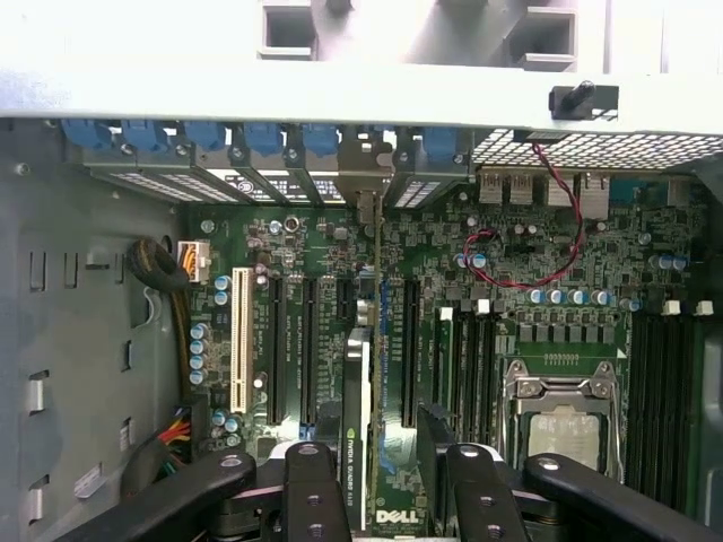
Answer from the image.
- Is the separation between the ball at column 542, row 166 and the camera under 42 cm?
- Not in view
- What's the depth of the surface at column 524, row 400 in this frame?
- 27.2 cm
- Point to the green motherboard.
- column 497, row 294
